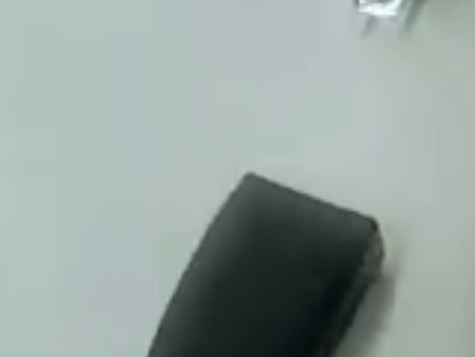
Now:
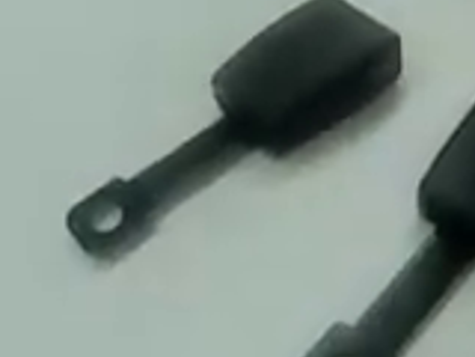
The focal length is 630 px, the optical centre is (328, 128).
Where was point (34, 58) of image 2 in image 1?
out of view
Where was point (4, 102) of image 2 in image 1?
out of view
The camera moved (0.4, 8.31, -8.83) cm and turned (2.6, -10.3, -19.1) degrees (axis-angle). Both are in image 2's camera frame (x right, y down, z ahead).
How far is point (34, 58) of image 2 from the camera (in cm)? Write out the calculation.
Same point in image 1: out of view, so can't triangulate
Depth by eye ≈ 30.7 cm
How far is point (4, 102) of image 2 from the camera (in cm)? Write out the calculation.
Same point in image 1: out of view, so can't triangulate
Depth by eye ≈ 28.5 cm
